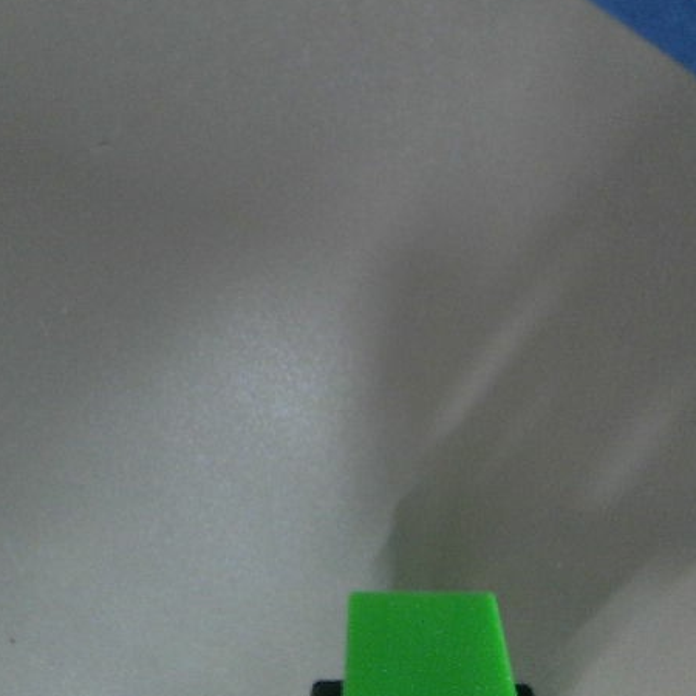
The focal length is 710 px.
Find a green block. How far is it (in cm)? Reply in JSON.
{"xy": [421, 648], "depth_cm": 13.6}
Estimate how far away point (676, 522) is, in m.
0.16
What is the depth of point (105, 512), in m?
0.18
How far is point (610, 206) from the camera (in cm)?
13.9
